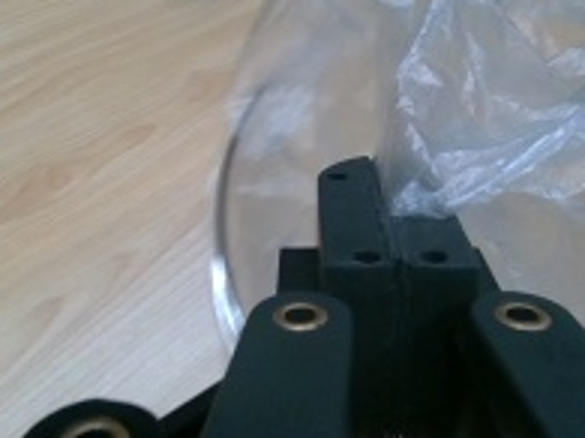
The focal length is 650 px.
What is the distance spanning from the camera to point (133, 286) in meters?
0.292

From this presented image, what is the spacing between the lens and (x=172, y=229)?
0.313 metres

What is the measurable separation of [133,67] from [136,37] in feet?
0.091

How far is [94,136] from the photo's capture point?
340 millimetres

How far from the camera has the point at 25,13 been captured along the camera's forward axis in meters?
0.391

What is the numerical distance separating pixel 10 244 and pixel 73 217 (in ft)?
0.098

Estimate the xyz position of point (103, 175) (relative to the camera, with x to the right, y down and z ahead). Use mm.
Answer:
(-94, -22, 326)

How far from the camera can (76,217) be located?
0.310 m

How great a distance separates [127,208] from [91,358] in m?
0.077

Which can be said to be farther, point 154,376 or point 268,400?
point 154,376

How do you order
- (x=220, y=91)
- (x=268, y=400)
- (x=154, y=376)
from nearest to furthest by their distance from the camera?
(x=268, y=400) → (x=154, y=376) → (x=220, y=91)

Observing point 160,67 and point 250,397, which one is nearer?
point 250,397

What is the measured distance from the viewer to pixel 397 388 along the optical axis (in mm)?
79

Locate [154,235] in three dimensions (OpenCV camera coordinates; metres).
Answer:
(-0.065, 0.008, 0.310)

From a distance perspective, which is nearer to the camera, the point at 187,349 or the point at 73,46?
the point at 187,349

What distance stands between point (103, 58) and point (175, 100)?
0.053m

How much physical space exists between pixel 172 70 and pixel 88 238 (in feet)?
0.411

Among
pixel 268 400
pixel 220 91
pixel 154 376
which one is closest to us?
pixel 268 400

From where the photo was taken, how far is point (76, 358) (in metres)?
0.270

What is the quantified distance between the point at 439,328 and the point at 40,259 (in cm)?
25.1

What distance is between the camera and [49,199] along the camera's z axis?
312 millimetres

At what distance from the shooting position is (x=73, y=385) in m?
0.263

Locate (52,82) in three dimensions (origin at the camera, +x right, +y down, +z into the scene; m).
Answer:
(-0.134, -0.076, 0.360)
